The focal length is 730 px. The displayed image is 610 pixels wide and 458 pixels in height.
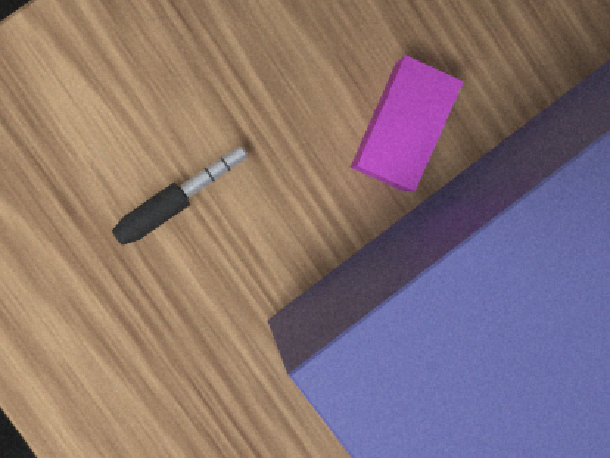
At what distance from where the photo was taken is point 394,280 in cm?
22.1

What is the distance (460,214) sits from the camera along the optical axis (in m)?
0.241

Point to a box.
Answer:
(545, 337)

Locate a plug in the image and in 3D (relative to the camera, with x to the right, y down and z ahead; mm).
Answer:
(173, 199), at (-51, -11, 281)

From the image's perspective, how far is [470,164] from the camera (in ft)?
1.001

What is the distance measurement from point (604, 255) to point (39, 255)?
0.670ft

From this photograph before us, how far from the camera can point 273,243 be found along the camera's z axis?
0.297 metres

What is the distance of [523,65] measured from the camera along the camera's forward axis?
0.306m

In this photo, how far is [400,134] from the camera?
0.285 meters

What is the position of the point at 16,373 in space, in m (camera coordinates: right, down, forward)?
(-0.117, 0.059, 0.287)

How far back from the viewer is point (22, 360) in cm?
28.7

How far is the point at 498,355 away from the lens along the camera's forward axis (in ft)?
0.694

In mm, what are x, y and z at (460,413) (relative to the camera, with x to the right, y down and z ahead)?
(44, 52, 211)

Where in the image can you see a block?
(405,124)
